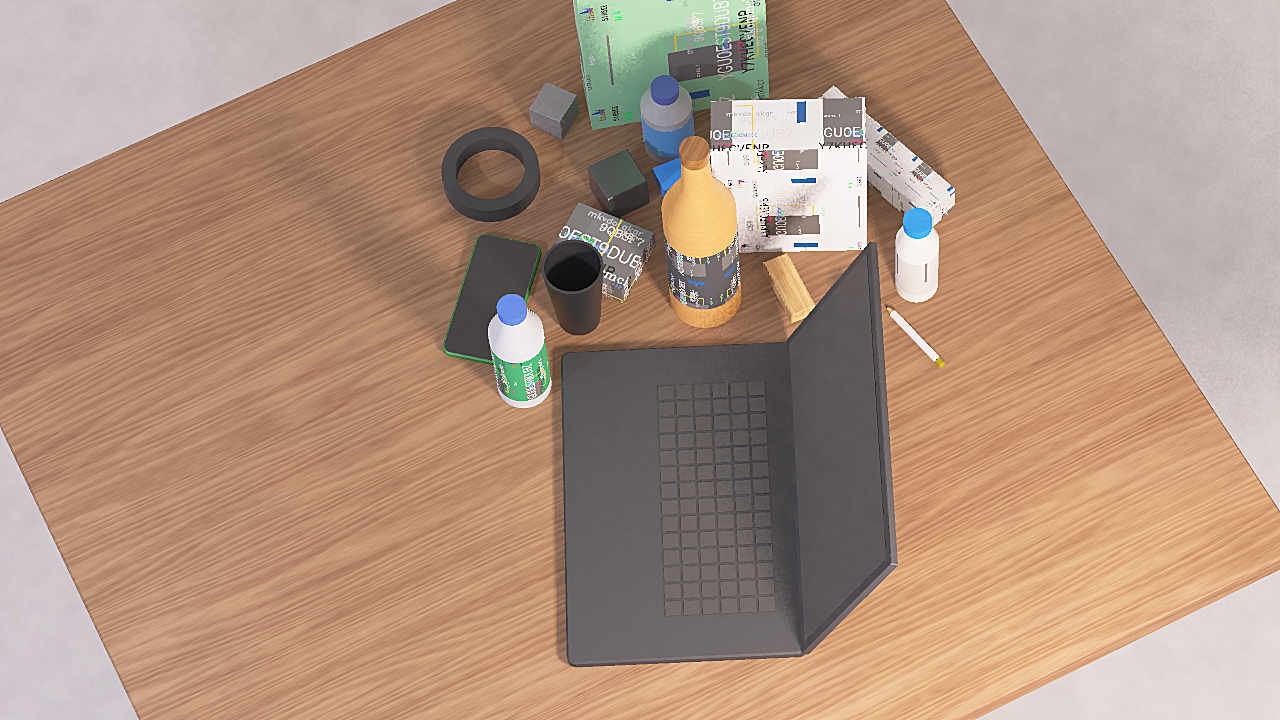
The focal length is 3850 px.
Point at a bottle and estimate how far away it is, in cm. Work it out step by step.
Pixel: (666, 118)
Endpoints: (642, 121), (692, 116)
Size in pixels = √((692 − 642)² + (121 − 116)²) = 50 px
Physical size ≈ 5.3 cm
Depth = focal length × physical size / size in pixels = 3850 × 5.3 / 50 = 408.1 cm
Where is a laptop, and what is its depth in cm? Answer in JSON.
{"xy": [728, 489], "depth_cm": 396.2}
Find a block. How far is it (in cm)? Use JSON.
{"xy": [788, 287], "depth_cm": 406.5}
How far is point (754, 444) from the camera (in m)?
3.986
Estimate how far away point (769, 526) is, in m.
3.940
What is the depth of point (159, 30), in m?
5.411
